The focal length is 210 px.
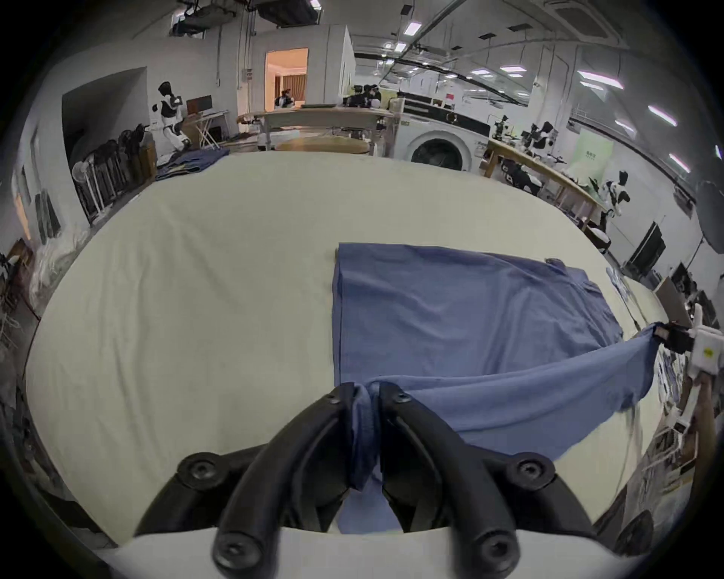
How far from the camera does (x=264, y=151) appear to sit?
28.04 inches

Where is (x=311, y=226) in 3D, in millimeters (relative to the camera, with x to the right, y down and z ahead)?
(-85, -106, 342)

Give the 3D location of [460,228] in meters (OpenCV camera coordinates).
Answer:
(0.207, -0.130, 0.410)

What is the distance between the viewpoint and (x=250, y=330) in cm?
20.4

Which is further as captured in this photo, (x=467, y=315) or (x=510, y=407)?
(x=467, y=315)

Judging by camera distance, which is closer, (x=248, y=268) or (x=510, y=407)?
(x=510, y=407)

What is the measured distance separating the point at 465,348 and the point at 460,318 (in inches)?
1.55

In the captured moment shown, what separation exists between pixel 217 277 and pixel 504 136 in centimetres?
712.6

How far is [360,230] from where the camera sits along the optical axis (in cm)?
34.8

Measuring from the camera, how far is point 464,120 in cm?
90.6

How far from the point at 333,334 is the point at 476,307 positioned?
0.182 m

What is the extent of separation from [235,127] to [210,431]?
6.028 metres

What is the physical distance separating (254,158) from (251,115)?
2.119ft

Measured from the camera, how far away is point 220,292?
8.98 inches

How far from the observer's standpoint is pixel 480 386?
14.3 cm

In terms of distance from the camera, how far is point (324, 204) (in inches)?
15.75

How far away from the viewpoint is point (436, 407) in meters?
0.133

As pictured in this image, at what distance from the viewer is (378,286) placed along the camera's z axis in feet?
0.831

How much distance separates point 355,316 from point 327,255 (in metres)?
0.110

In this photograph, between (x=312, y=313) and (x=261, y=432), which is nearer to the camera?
(x=261, y=432)

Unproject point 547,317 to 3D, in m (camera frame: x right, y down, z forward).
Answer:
(0.288, 0.042, 0.251)

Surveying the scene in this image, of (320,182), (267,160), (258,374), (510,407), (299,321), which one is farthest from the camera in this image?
(267,160)

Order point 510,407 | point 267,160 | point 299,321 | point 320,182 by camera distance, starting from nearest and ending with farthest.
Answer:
point 510,407, point 299,321, point 320,182, point 267,160
